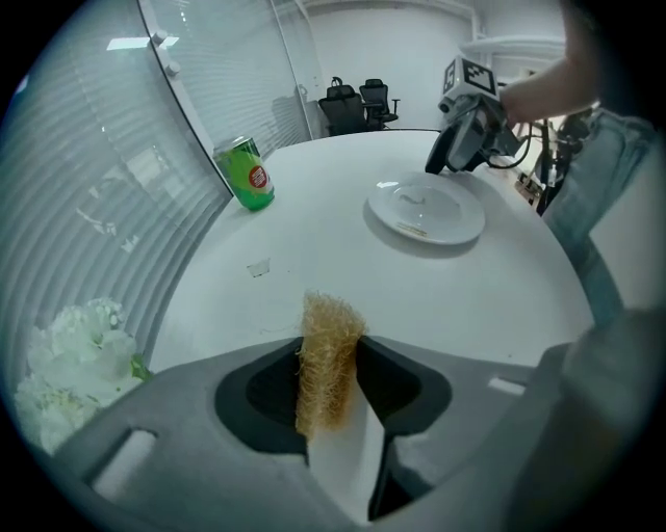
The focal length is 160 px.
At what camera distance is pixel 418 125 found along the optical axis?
238.7 centimetres

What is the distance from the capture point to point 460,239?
13.7 cm

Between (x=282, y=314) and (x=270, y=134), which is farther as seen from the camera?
(x=270, y=134)

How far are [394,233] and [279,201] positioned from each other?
0.645 ft

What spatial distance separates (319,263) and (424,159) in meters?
0.321

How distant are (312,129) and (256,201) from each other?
1443 mm

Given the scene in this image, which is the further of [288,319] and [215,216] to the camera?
[215,216]

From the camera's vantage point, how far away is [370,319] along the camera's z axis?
0.405 ft

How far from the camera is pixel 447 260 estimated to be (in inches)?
5.49

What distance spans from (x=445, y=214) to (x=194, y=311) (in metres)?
0.337

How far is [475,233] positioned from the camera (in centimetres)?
13.7

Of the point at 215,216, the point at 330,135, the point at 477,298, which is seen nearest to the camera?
the point at 477,298

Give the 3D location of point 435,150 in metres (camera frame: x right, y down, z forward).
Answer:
(0.174, -0.192, 0.208)

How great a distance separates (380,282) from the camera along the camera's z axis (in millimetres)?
141

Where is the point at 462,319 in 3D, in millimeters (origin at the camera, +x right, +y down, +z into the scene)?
(108, 49, 106)

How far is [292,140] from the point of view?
0.760 m

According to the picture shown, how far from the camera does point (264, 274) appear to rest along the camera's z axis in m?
0.167

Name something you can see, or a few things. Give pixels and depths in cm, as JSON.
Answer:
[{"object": "small scrap", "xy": [257, 267], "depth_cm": 17.5}]
